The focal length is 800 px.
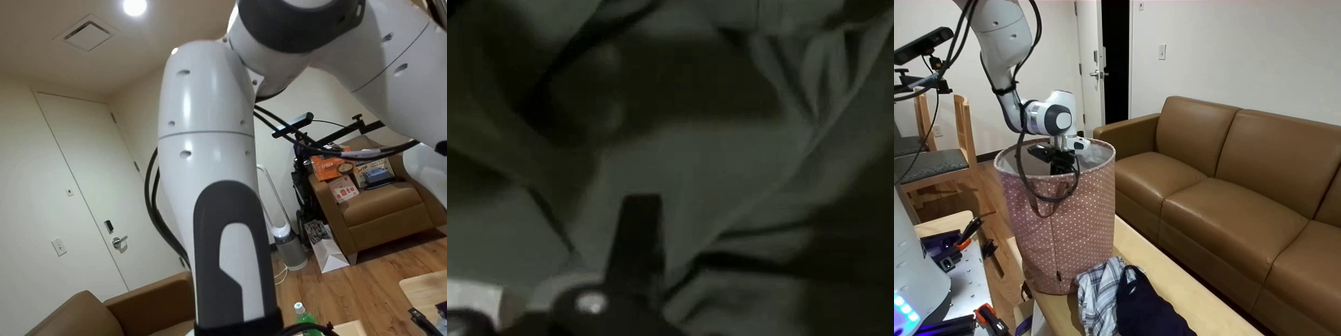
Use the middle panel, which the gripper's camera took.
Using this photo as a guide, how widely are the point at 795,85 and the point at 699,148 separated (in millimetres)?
40

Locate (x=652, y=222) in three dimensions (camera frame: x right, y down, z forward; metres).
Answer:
(-0.003, 0.010, 0.145)

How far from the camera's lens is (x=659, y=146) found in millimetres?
269

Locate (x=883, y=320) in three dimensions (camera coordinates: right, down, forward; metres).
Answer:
(0.076, 0.054, 0.280)

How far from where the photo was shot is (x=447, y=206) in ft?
0.94

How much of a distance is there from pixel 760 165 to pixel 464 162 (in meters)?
0.10

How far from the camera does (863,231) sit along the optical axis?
283 mm

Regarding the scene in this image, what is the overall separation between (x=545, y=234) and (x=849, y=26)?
13.2 centimetres

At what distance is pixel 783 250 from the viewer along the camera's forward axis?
0.29 meters

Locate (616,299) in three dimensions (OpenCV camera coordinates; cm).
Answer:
(-0.8, 1.9, 11.9)

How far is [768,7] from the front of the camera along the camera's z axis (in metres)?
0.28

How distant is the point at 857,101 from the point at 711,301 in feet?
0.29

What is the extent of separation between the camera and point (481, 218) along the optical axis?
29.1 centimetres

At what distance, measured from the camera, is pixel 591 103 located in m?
0.27

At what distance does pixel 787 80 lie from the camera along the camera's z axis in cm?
27.7

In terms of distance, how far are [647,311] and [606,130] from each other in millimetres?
153

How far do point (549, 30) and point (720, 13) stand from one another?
64 millimetres

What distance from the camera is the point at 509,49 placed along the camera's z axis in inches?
9.96
